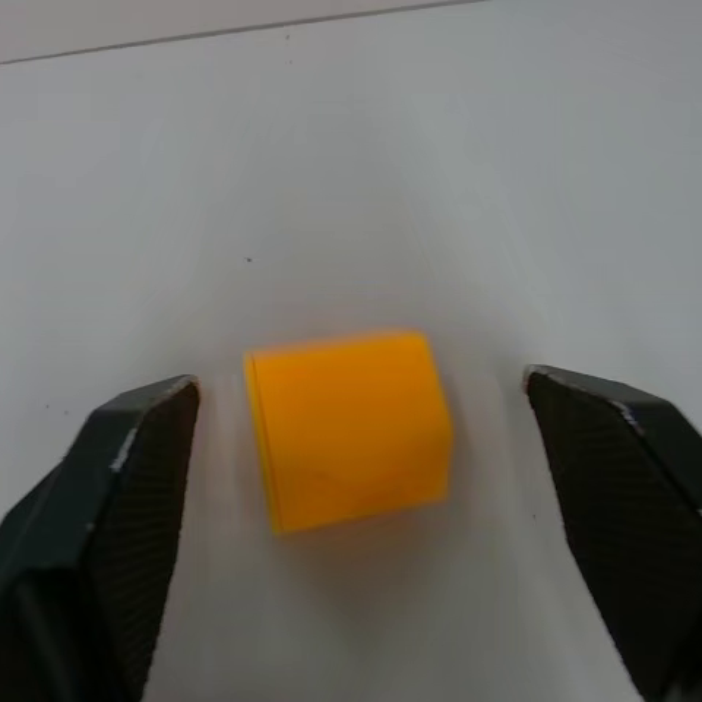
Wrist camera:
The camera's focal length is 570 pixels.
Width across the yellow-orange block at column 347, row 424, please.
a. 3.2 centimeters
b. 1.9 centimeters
a
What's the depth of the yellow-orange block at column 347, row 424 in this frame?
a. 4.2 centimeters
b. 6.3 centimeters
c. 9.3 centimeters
c
